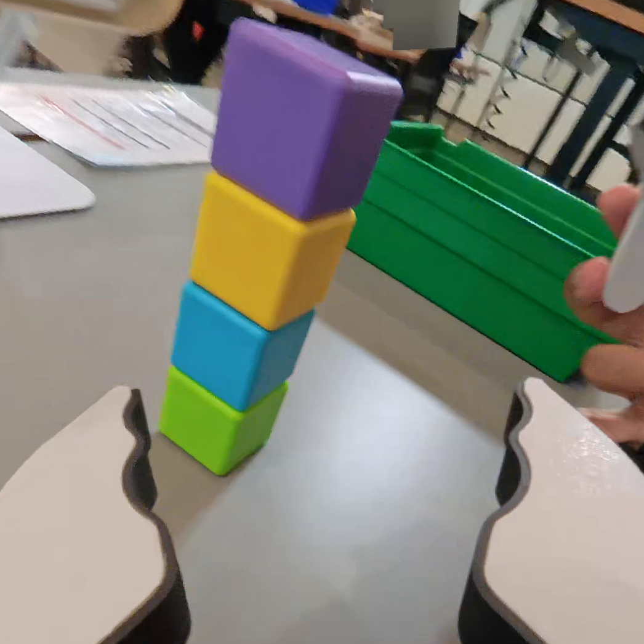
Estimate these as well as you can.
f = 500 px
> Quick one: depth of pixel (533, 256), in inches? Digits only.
15.9
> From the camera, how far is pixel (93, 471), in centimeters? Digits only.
9.0
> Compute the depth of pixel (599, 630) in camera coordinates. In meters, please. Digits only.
0.058
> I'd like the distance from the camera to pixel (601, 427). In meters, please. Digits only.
0.231
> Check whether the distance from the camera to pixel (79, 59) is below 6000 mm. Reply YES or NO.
YES
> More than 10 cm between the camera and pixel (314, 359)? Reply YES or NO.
YES
